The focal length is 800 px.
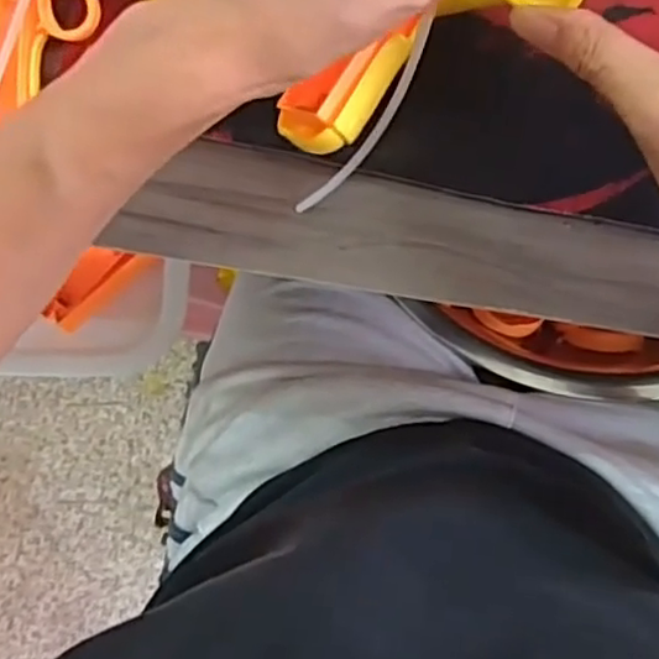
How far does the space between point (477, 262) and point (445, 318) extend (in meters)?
0.182

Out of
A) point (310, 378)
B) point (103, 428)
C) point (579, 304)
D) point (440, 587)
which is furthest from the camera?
point (103, 428)

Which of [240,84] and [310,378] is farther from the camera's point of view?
[310,378]

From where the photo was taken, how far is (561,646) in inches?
9.65

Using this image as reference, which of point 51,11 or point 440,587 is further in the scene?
point 51,11

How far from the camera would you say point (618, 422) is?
0.495 metres

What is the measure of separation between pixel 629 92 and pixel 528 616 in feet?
0.570

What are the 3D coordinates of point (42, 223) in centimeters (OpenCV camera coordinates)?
(-8.6, -3.3, 26.0)

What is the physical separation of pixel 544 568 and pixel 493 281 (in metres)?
0.122

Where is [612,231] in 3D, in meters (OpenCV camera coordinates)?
(0.123, -0.042, 0.331)

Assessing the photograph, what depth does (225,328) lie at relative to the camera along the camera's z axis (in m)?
0.561

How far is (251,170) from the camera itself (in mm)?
360

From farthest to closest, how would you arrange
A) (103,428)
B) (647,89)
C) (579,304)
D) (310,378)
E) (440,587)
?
(103,428) → (310,378) → (579,304) → (440,587) → (647,89)

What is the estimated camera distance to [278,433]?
471mm

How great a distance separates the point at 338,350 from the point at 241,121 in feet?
0.634

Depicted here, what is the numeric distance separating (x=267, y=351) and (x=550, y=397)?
0.183m

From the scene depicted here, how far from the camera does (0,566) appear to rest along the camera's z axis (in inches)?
45.14

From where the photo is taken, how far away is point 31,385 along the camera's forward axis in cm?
112.7

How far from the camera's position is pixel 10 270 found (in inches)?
10.46

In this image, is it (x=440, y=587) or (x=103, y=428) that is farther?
(x=103, y=428)

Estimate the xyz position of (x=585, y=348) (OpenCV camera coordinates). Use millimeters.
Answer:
(183, 13, 551)

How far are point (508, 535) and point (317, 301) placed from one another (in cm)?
23.9

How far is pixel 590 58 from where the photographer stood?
0.819ft
